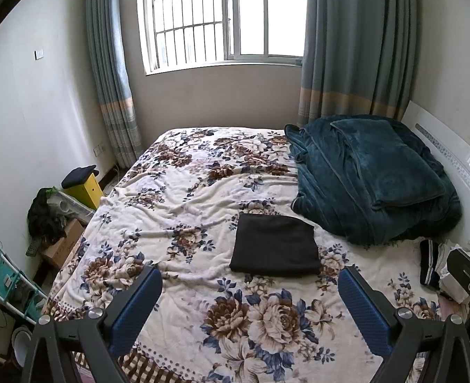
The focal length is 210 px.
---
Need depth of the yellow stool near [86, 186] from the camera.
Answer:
1427 millimeters
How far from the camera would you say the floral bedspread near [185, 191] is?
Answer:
1027 millimeters
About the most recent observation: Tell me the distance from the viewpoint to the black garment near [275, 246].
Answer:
735 millimeters
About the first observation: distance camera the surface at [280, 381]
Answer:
398 millimeters
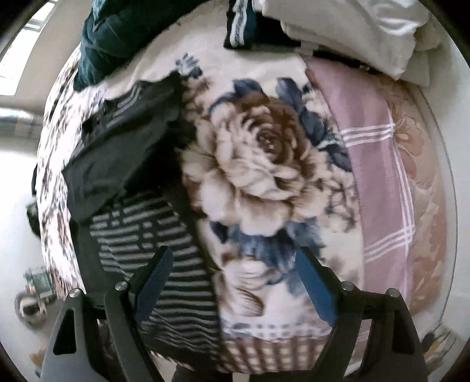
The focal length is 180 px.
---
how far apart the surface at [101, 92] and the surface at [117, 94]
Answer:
147 millimeters
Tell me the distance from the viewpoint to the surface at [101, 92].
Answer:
405 millimeters
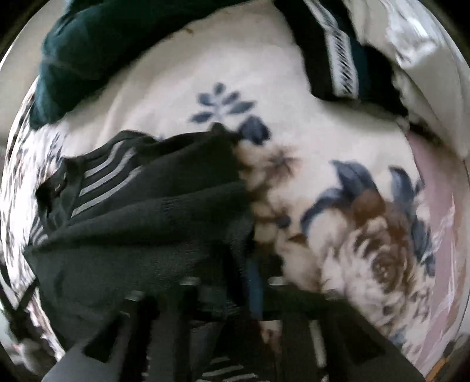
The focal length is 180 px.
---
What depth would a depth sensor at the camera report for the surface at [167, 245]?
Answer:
133 millimeters
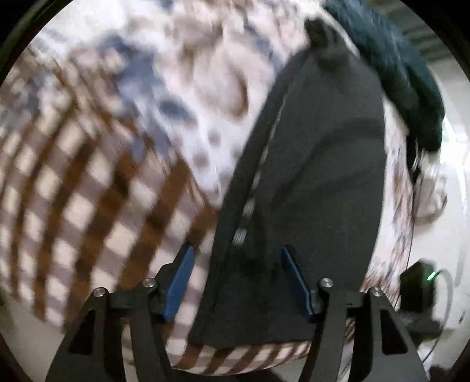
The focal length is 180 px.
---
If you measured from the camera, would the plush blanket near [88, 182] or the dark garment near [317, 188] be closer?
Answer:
The plush blanket
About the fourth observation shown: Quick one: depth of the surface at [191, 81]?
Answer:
107 millimeters
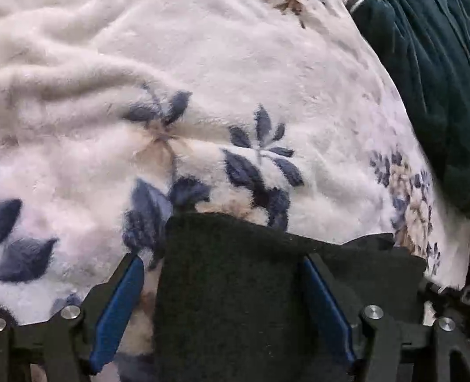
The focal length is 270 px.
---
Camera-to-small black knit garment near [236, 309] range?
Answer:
115 millimeters
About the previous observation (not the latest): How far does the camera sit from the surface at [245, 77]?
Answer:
128 millimeters
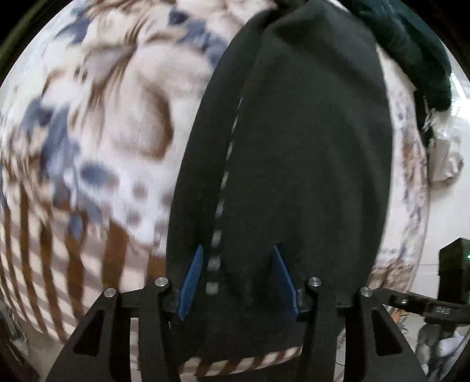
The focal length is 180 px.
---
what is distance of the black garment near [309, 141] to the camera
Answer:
135 millimeters
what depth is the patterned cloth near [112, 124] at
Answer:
89 millimeters
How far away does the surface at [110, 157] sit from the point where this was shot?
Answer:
91 millimeters
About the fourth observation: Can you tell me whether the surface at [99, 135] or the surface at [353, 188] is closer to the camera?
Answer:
The surface at [99, 135]
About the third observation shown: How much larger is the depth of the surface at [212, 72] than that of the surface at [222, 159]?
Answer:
28 millimeters
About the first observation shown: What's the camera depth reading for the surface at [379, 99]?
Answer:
1228 millimeters
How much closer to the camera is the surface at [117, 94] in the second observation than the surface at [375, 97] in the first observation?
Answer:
883 millimeters
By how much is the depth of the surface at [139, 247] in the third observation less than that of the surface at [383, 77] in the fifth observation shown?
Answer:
173 millimeters
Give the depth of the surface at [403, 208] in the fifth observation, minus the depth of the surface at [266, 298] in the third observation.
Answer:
202 millimeters
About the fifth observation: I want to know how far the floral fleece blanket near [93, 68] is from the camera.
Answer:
116 millimeters
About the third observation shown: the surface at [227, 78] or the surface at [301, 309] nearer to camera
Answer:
The surface at [301, 309]
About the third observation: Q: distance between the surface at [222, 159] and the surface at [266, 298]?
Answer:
121 millimeters
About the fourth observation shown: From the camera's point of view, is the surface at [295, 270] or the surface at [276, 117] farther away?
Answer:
The surface at [276, 117]
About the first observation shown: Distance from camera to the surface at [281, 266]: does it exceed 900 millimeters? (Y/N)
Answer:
N
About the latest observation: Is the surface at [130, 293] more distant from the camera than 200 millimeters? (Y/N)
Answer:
N
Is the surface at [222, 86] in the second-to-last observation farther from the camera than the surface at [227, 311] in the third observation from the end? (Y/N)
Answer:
Y
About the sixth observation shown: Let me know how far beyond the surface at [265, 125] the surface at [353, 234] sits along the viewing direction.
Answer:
29 millimeters
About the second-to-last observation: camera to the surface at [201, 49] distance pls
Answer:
160 millimeters
